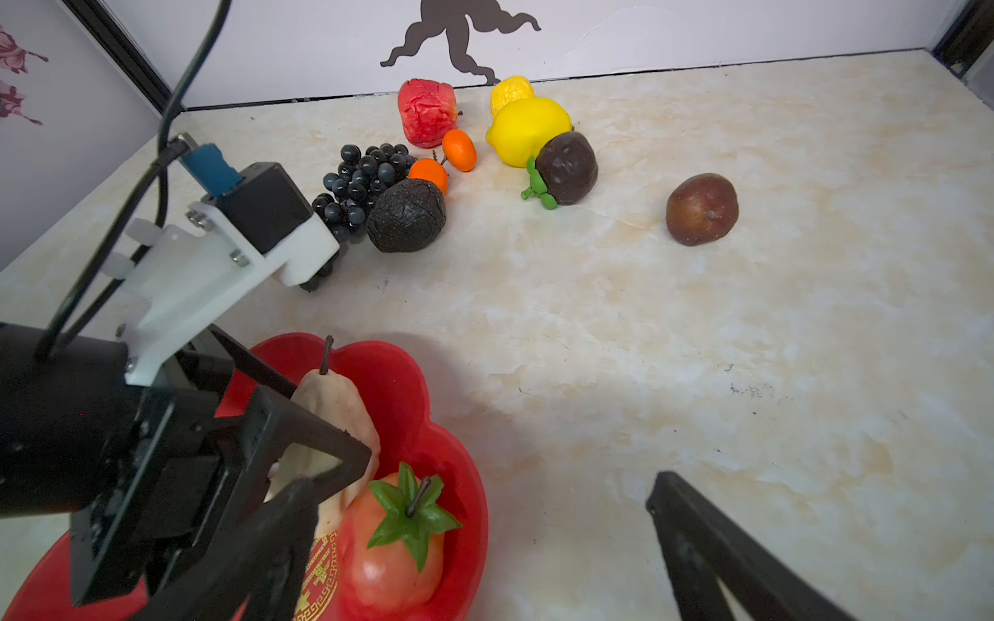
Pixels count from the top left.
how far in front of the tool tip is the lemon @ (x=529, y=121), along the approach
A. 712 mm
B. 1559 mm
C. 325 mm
C.
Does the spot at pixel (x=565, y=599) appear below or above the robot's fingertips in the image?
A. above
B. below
B.
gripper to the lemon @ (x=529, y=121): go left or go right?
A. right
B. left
A.
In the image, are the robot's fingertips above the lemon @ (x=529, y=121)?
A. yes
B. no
B.
